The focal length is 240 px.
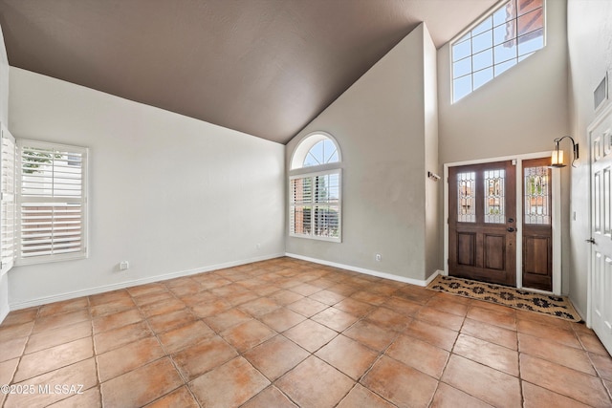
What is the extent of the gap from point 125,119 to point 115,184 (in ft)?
3.38

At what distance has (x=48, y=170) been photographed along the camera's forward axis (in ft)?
10.2

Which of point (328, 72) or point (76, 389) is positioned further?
point (328, 72)

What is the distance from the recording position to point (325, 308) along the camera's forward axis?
301cm

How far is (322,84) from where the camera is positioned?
4516mm

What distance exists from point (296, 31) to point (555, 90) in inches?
153

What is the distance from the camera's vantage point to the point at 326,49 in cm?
381

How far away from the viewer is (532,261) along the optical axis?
3668mm

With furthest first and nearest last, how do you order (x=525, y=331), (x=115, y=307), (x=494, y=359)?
1. (x=115, y=307)
2. (x=525, y=331)
3. (x=494, y=359)

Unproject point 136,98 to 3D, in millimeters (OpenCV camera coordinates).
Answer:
(-2682, -1662, 3762)

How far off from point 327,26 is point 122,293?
4.89 m

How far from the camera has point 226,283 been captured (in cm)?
395

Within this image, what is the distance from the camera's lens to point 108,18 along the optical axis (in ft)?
8.70

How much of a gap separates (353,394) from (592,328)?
2725 mm

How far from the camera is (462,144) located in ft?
14.1

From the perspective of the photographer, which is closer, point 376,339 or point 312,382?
point 312,382

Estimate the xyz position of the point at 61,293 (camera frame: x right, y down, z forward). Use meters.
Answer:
(-3.28, 1.21, 3.20)

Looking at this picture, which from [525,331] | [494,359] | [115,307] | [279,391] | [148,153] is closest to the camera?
[279,391]

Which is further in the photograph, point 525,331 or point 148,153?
point 148,153

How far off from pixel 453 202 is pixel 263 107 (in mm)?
4013

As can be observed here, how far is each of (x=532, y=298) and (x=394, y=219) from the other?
2089mm

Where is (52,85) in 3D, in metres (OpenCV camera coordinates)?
(-3.35, -1.57, 3.15)

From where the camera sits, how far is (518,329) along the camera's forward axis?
97.8 inches
